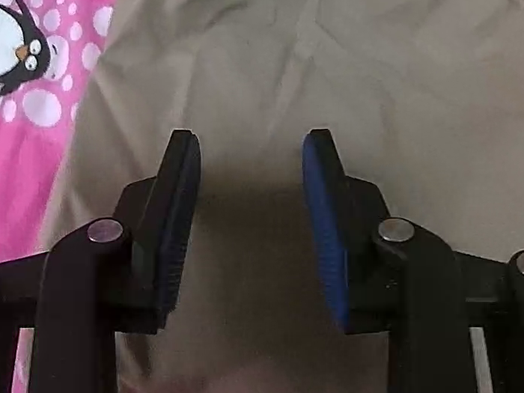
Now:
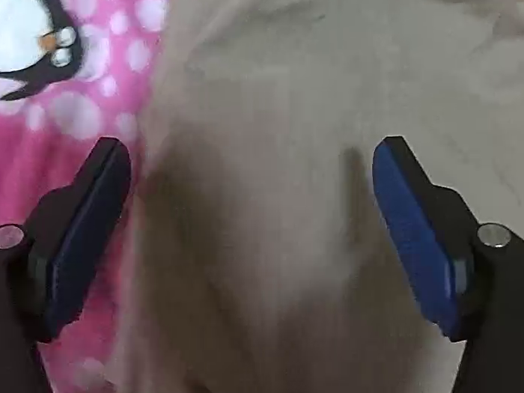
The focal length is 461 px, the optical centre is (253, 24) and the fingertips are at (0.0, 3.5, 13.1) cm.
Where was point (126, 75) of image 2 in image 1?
[80, 73]
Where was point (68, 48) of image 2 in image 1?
[36, 55]
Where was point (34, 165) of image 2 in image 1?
[9, 147]
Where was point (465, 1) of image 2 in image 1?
out of view
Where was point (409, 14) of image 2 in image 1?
out of view
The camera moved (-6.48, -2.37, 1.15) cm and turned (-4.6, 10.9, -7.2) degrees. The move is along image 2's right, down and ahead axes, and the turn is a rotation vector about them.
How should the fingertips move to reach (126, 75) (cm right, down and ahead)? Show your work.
In image 1: (80, 73)
Lens distortion: small
Corrected for the turn = (80, 73) rotated by (4.6, -10.9, 7.2) degrees = (-31, 9)
Shift in x = -31 - 126 = -157 px
Pixels from centre = -31 - 253 = -284 px
Depth = (focal length * move right - pixels from centre * move ahead) / shift = (461 * (-6.48) - (-284) * 1.15) / (-157) = (-2987.28 - (-326.6)) / (-157) = -2660.68 / (-157) = 16.9 cm
Right of the camera = (x - centre x) * depth / focal length = (126 - 253) * 16.9 / 461 = -4.7 cm
Down from the camera = (y - centre y) * depth / focal length = (75 - 24) * 16.9 / 461 = 1.9 cm
From the fingertips = (right, down, depth) - fingertips = (-4.7, 1.9, 16.9) - (0.0, 3.5, 13.1) = (-4.7, -1.6, 3.8) cm
Would the fingertips close on that exact spot? no
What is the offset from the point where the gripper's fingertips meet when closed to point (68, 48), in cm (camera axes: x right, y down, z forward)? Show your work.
In image 1: (36, 55)
Lens distortion: too large to triangulate
Depth ≈ 15.8 cm
Right of the camera ≈ -6.7 cm
Down from the camera ≈ 0.9 cm
From the fingertips = (right, down, depth) - fingertips = (-6.7, 0.9, 15.8) - (0.0, 3.5, 13.1) = (-6.7, -2.6, 2.7) cm
Would the fingertips close on that exact spot? no
